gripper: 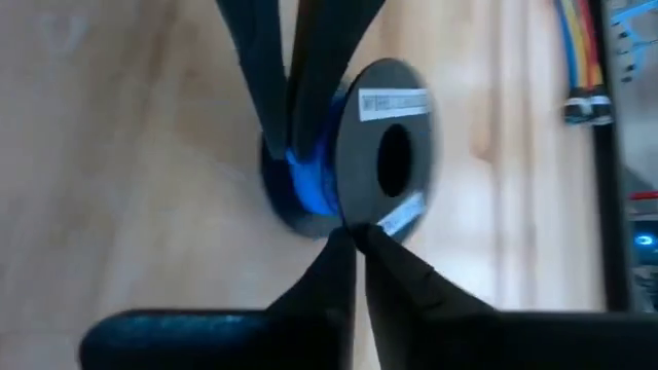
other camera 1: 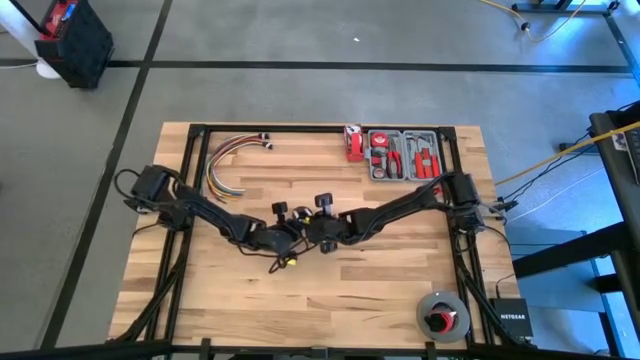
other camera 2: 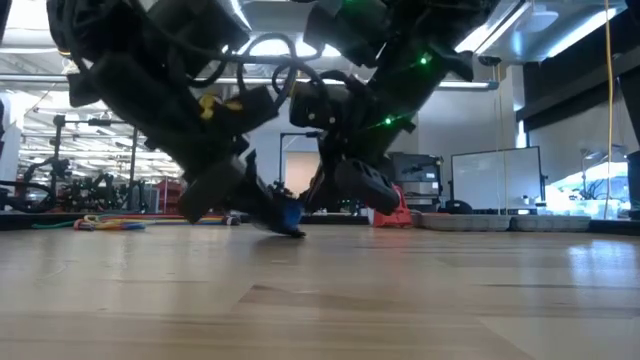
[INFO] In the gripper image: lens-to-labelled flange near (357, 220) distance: 10.0 centimetres
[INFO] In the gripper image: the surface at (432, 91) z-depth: 19.8 centimetres
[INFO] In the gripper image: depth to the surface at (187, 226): 10.9 centimetres
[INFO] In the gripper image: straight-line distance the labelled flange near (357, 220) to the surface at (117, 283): 7.3 centimetres
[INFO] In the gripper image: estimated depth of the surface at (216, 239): 11.4 centimetres
